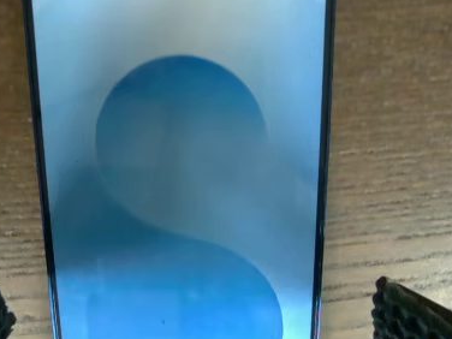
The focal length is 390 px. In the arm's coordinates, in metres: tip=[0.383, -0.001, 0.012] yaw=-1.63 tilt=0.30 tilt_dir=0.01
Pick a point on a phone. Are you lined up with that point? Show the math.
Phone: pixel (182, 36)
Where the gripper would land: (192, 278)
Error right in the picture ≈ -0.003 m
Error up in the picture ≈ 0.066 m
Picture right, in the arm's axes = (cos(yaw), sin(yaw)) = (cos(-1.63), sin(-1.63)) = (-0.059, -0.998)
Picture up, in the arm's axes = (-sin(yaw), cos(yaw)) = (0.998, -0.059)
Move = error right × picture right + error up × picture up = -0.003 × (-0.059, -0.998) + 0.066 × (0.998, -0.059) = (0.066, -0.001) m
Target = tip + move = (0.383, -0.001) + (0.066, -0.001) = (0.449, -0.002) m
Length of the move = √(0.066² + (-0.001)²) = 0.066 m
Lined up (within 0.02 m)? 0.066 ≥ 0.02, so no
